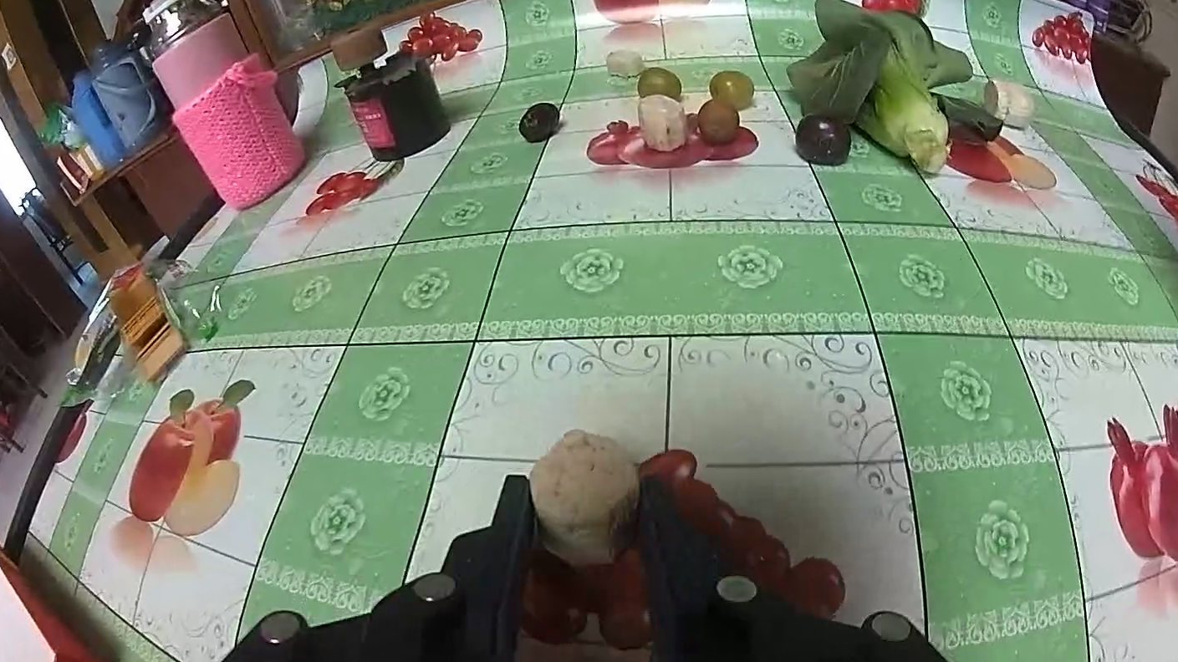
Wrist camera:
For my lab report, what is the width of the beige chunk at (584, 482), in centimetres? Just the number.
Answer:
2
